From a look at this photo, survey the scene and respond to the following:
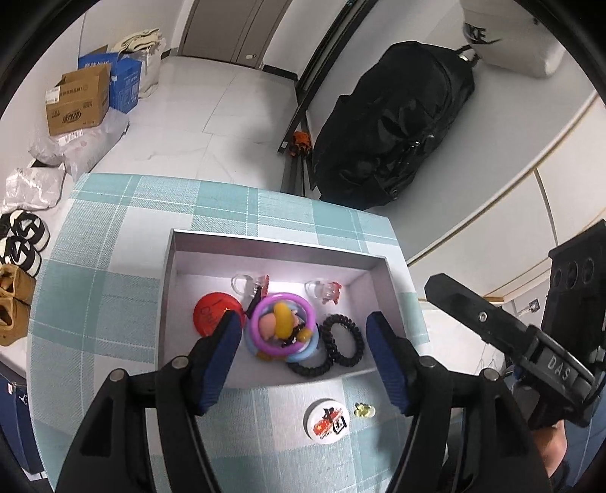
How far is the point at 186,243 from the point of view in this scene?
0.488 feet

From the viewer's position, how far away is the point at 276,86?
1.572 metres

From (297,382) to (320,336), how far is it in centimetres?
4.8

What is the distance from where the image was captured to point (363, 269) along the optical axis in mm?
219

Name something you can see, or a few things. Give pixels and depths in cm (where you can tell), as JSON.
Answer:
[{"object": "purple ring", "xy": [281, 325]}, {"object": "grey box", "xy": [272, 250], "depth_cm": 17.4}]

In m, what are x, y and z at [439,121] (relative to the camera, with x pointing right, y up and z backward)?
(0.243, 0.243, -0.307)

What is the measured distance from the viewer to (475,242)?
16.69 inches

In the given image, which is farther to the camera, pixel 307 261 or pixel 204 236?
pixel 307 261

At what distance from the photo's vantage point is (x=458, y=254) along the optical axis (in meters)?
0.464

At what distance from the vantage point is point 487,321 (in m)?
0.093

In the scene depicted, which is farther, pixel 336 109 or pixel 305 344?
pixel 336 109

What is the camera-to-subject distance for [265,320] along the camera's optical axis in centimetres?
17.6

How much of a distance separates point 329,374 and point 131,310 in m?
0.178

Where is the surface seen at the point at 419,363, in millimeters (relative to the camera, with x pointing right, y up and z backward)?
(44, -39, -72)

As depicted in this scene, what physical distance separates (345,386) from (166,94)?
1598 mm

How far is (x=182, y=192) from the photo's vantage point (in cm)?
22.4

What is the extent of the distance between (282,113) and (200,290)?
1.490m

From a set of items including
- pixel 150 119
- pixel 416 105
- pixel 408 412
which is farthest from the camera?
pixel 150 119
